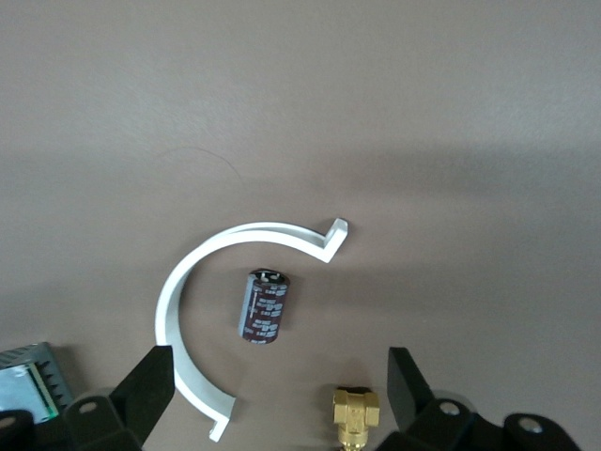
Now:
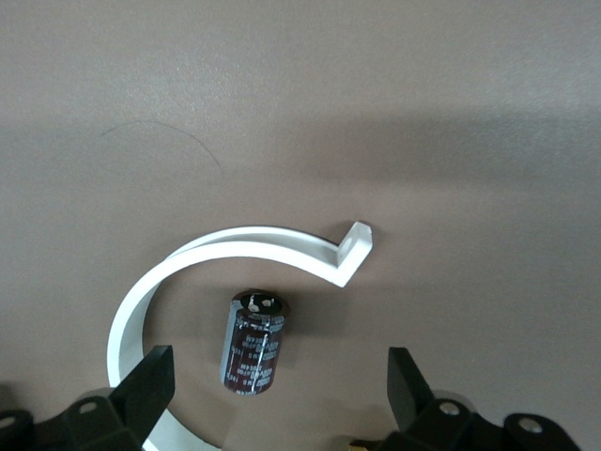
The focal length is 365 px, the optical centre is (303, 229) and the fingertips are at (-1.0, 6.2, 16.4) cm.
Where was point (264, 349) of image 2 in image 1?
[272, 309]
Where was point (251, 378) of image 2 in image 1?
[262, 330]
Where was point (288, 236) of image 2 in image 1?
[289, 228]
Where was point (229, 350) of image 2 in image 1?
[247, 310]
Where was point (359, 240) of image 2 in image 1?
[338, 230]
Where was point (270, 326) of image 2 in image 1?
[277, 291]
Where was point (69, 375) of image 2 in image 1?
[120, 339]
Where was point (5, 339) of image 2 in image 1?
[72, 311]
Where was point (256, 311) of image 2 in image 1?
[267, 281]
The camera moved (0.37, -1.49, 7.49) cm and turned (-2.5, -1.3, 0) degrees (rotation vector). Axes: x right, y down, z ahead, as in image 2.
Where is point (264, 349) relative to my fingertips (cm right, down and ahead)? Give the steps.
In image 1: (272, 309)
Lens distortion: small
Corrected for the turn = (272, 309) rotated by (2.5, 1.3, 0) degrees = (281, 292)
Parallax in y = 292 - 349 = -57 px
Pixels from centre = 292 - 229 = 63 px
Depth = (focal length * move down - pixels from centre * move ahead) / parallax = (365 * (-1.49) - 63 * 7.49) / (-57) = (-543.85 - 471.87) / (-57) = -1015.72 / (-57) = 17.8 cm
Right of the camera = (x - centre x) * depth / focal length = (264 - 303) * 17.8 / 365 = -1.9 cm
Down from the camera = (y - centre y) * depth / focal length = (349 - 229) * 17.8 / 365 = 5.9 cm
From the fingertips = (right, down, depth) - fingertips = (-1.9, 5.9, 17.8) - (-1.0, 6.2, 16.4) = (-0.9, -0.3, 1.4) cm
Would closing now pinch that exact spot? maybe
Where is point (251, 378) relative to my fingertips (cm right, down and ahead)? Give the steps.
In image 1: (262, 330)
Lens distortion: small
Corrected for the turn = (262, 330) rotated by (2.5, 1.3, 0) degrees = (271, 313)
Parallax in y = 313 - 378 = -65 px
Pixels from centre = 313 - 229 = 84 px
Depth = (focal length * move down - pixels from centre * move ahead) / parallax = (365 * (-1.49) - 84 * 7.49) / (-65) = (-543.85 - 629.16) / (-65) = -1173.01 / (-65) = 18.0 cm
Right of the camera = (x - centre x) * depth / focal length = (251 - 303) * 18.0 / 365 = -2.6 cm
Down from the camera = (y - centre y) * depth / focal length = (378 - 229) * 18.0 / 365 = 7.3 cm
From the fingertips = (right, down, depth) - fingertips = (-2.6, 7.3, 18.0) - (-1.0, 6.2, 16.4) = (-1.6, 1.1, 1.6) cm
Would closing now pinch that exact spot? maybe
